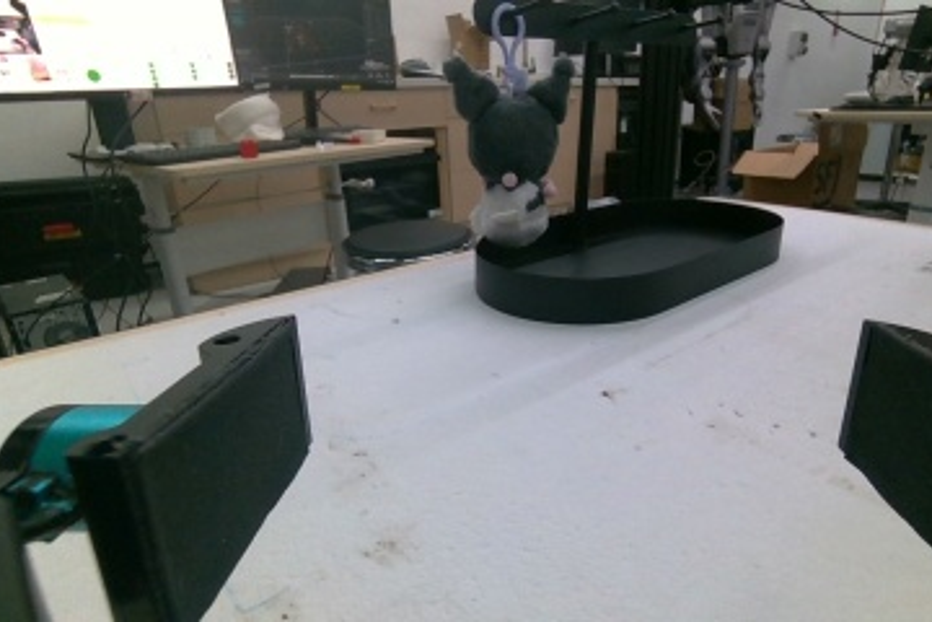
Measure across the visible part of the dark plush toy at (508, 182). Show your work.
Physical size ~ 10.4 cm
Endpoints: (508, 94), (508, 244)
Size in the image = 244 - 94 = 150 px
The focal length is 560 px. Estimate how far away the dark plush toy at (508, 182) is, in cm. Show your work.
Distance from the camera = focal length * physical size / size in the image = 560 * 10.4 / 150 = 38.8 cm
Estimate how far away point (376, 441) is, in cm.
22.9
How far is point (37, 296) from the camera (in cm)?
137.0
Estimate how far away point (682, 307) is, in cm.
36.2
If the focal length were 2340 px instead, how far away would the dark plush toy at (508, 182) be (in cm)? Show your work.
Distance from the camera = focal length * physical size / size in the image = 2340 * 10.4 / 150 = 162.2 cm
